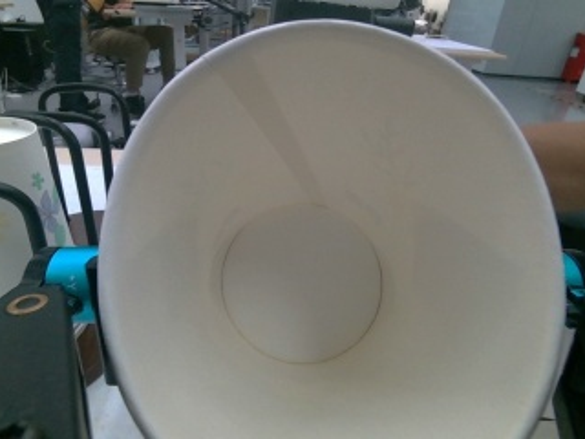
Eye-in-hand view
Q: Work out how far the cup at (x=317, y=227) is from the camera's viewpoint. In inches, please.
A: Looks like 4.3 inches.
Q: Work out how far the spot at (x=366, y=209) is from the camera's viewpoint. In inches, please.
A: Looks like 4.0 inches.
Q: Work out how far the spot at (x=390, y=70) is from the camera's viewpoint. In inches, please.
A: Looks like 3.1 inches.
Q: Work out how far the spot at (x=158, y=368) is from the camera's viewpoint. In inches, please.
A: Looks like 2.7 inches.
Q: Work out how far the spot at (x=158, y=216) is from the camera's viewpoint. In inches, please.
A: Looks like 3.0 inches.
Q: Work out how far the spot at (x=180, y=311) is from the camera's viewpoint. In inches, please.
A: Looks like 3.2 inches.
